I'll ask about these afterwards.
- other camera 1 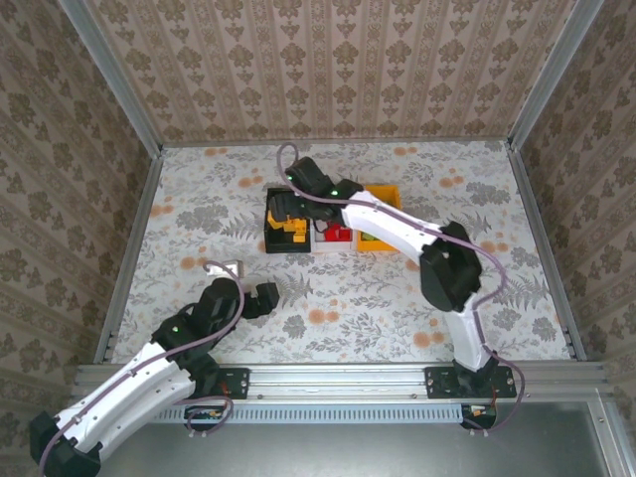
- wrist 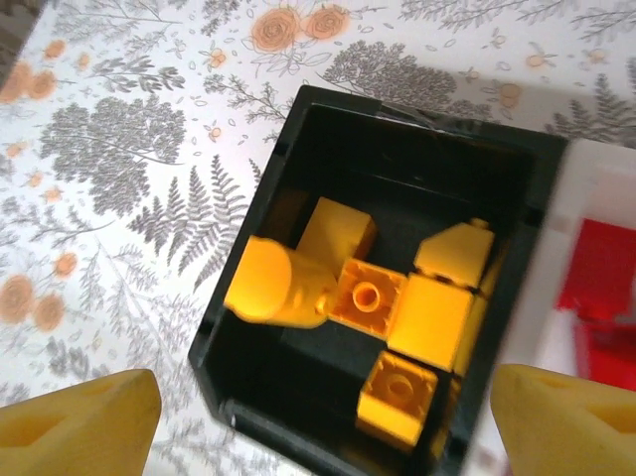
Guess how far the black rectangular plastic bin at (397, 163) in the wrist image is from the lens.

Approx. 0.214 m.

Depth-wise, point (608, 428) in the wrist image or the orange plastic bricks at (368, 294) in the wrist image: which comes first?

Point (608, 428) in the wrist image.

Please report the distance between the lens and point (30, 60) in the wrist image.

Approx. 0.380 m.

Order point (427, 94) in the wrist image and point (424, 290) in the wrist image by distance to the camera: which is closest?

Point (424, 290) in the wrist image.

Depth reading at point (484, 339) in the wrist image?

Approx. 0.142 m.

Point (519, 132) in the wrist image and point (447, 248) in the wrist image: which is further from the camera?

Point (447, 248) in the wrist image.

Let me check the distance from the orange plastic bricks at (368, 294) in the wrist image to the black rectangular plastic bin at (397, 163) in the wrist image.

Approx. 0.074 m.

